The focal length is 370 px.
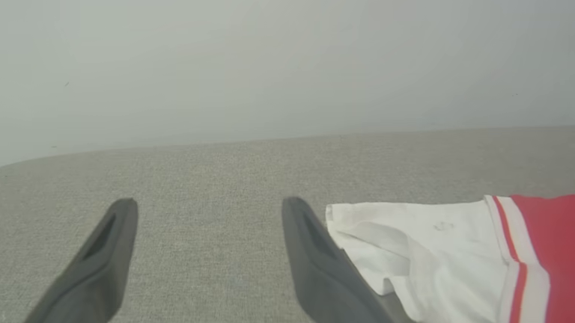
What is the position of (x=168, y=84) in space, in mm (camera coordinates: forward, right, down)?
(556, -185, -120)

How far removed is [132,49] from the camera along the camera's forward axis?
0.526 metres

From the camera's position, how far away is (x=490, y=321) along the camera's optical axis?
190mm

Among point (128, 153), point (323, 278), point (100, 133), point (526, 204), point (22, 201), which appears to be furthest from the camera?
point (100, 133)

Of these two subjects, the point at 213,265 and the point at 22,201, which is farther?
the point at 22,201

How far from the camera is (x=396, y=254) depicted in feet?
0.778

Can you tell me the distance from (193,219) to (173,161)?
123 millimetres

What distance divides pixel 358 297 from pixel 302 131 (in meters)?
0.544

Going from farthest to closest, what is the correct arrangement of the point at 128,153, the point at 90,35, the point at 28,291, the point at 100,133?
the point at 100,133, the point at 90,35, the point at 128,153, the point at 28,291

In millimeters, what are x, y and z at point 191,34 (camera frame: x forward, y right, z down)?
(524, -139, -185)

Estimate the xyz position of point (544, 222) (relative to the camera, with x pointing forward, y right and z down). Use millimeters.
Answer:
(265, 167, 40)

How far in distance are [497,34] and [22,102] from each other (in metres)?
0.726

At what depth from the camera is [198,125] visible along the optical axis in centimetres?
59.2

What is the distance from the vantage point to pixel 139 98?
0.561 meters

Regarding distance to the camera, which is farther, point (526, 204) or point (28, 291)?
point (526, 204)

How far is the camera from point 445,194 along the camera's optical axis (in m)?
0.321

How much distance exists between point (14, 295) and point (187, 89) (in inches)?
15.84

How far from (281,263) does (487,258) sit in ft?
0.392

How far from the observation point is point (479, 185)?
333 millimetres

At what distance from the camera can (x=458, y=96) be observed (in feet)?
1.980

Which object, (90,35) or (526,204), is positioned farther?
(90,35)

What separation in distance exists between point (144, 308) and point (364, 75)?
467 millimetres

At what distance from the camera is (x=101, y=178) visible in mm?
360
